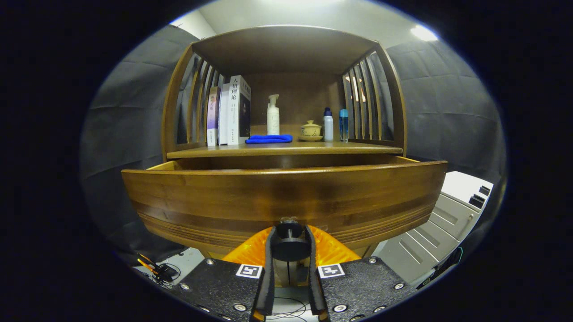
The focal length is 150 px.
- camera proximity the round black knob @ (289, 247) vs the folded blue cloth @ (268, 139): the round black knob
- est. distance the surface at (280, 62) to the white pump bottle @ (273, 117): 27.6 cm
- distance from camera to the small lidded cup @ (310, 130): 47.4 cm
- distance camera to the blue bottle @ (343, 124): 50.7 cm
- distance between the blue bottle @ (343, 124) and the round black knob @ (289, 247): 51.5 cm
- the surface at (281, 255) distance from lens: 11.2 cm
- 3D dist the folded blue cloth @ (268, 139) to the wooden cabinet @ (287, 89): 30.2 cm
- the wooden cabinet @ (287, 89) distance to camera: 54.1 cm
